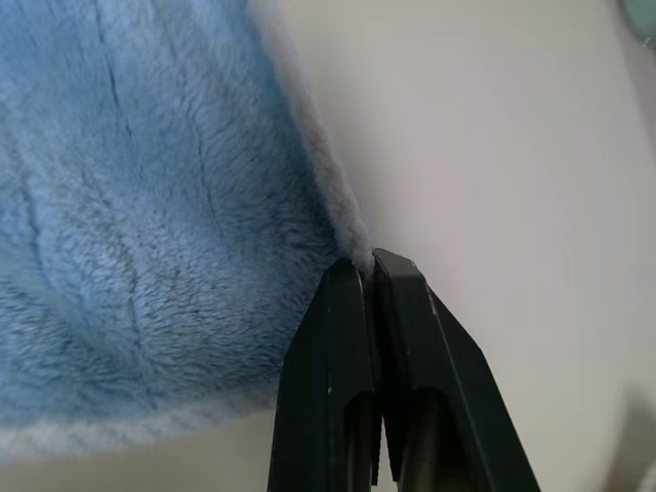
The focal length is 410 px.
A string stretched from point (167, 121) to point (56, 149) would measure 2 centimetres.
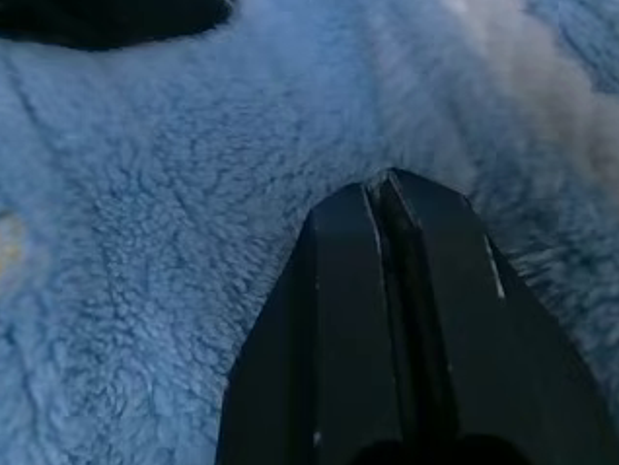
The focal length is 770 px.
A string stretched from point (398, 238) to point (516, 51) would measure 3 centimetres.
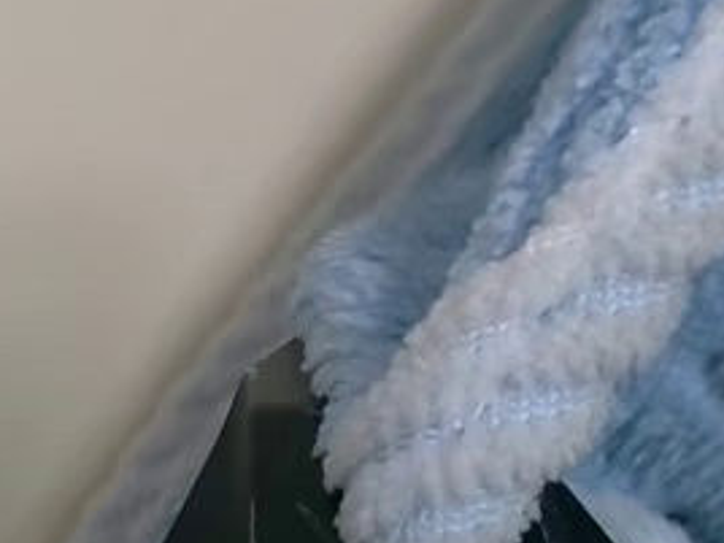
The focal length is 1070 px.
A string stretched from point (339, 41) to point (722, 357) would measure 5 centimetres.
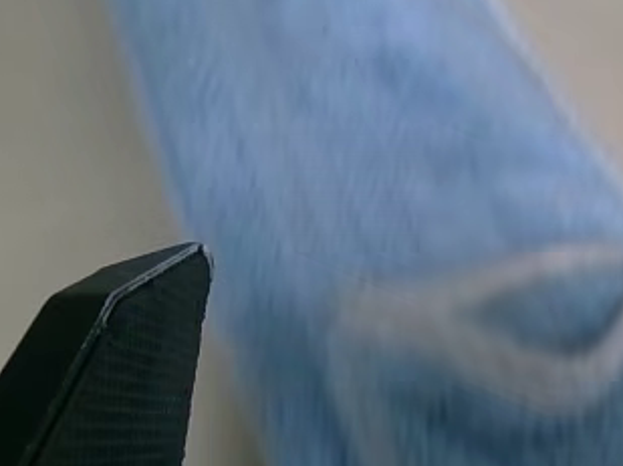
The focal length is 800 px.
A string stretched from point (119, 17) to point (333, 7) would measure 5 centimetres.
